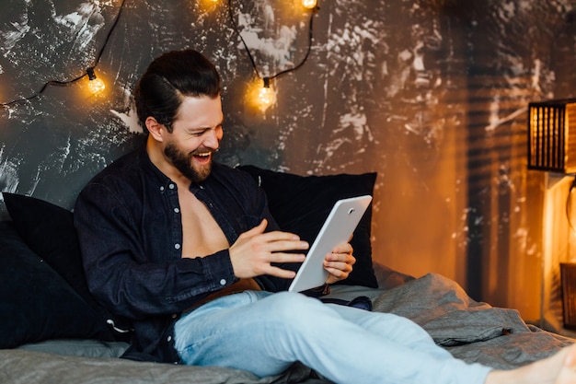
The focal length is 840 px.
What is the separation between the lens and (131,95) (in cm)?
272

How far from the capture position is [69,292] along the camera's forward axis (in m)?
2.07

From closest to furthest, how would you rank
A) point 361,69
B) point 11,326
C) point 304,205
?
1. point 11,326
2. point 304,205
3. point 361,69

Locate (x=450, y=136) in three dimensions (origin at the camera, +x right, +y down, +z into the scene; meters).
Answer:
(0.68, -0.23, 3.49)

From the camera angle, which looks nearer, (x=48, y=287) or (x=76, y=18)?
(x=48, y=287)

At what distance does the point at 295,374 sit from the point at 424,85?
1.84 metres

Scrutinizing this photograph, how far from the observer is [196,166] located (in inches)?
89.0

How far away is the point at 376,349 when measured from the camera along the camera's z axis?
1.60 meters

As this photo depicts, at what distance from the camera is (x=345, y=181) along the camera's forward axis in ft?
9.30

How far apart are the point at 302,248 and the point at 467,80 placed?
6.07 ft

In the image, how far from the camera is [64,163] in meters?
2.61

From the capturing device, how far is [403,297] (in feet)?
7.86

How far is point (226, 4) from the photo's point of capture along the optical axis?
9.55ft

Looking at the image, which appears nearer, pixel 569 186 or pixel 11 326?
pixel 11 326

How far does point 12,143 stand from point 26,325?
0.75 m

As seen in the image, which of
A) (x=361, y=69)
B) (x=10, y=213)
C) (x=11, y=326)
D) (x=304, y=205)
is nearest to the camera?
(x=11, y=326)

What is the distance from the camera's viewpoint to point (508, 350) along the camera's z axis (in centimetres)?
196

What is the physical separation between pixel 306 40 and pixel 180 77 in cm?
99

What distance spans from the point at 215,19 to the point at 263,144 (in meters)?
0.47

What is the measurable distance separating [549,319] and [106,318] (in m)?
2.08

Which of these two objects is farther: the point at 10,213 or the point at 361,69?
the point at 361,69

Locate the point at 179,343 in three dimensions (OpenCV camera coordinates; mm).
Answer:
(-253, 356, 1965)

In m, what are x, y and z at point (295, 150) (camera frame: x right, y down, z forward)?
(0.03, -0.15, 3.11)
